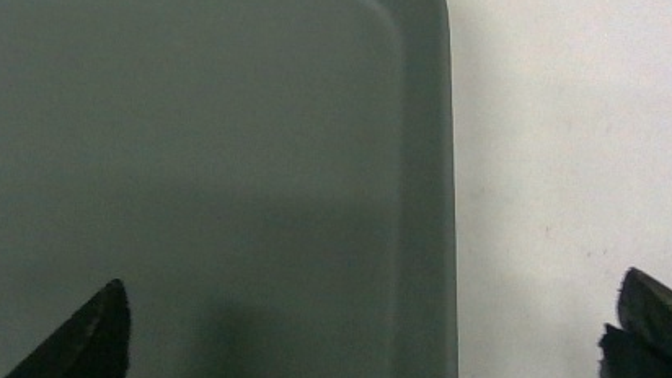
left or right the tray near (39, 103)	Left.
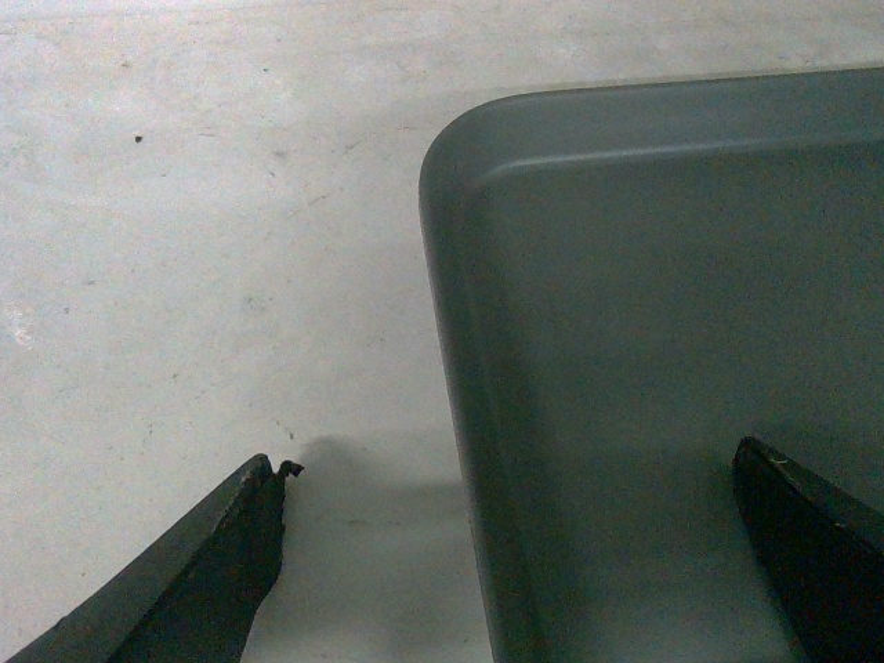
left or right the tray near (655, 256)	Right.
